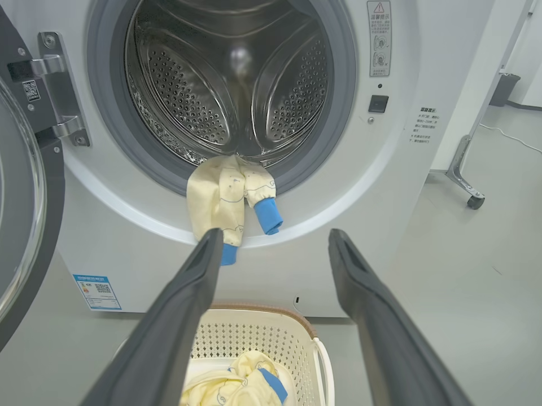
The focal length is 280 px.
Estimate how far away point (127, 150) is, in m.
0.391
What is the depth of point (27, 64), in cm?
28.4
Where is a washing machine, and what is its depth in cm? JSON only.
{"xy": [83, 95], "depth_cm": 34.6}
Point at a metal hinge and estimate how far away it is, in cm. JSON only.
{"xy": [50, 68], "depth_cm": 31.1}
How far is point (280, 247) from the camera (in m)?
0.484
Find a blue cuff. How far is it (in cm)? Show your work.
Location: (266, 207)
Edges: (262, 200), (276, 232)
Apparent size = sqrt((276 - 262)**2 + (232 - 200)**2) = 35 px
Physical size ~ 5.3 cm
Depth = focal length * physical size / apparent size = 280 * 5.3 / 35 = 42.4 cm
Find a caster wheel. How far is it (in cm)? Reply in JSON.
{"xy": [474, 203], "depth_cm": 106.4}
